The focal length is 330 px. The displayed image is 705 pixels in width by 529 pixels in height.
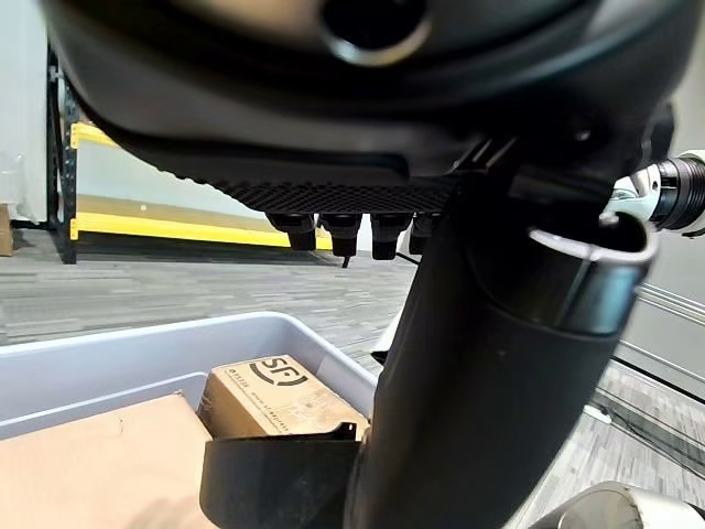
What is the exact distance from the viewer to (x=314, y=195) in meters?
0.08

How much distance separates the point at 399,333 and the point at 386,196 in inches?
1.38

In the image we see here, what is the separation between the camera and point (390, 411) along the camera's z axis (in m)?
0.09

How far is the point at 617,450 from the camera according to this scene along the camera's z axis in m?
1.26

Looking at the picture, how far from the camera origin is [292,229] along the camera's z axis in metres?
0.13

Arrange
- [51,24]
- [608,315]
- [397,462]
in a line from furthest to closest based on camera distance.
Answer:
[397,462] → [608,315] → [51,24]

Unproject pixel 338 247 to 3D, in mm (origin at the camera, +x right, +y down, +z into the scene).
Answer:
(-13, -15, 153)

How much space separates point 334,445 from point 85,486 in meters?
0.35

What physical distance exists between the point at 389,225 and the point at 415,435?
77mm

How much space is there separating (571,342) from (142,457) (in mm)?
451

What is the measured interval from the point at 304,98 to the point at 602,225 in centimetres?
6.0

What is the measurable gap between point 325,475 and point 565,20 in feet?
0.49

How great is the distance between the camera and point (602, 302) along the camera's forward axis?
0.06 m

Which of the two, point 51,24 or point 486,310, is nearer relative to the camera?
point 51,24

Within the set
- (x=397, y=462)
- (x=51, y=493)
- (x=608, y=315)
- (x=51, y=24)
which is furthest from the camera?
(x=51, y=493)

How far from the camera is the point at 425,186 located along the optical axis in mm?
72

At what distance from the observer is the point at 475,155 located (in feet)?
0.20

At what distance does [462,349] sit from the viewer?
6.8 cm

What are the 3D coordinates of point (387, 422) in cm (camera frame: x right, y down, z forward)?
(0.6, 3.7, 8.7)

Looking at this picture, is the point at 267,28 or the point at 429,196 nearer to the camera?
the point at 267,28

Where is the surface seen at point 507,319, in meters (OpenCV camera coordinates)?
(0.027, 0.007, 0.063)

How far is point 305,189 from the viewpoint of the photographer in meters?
0.08
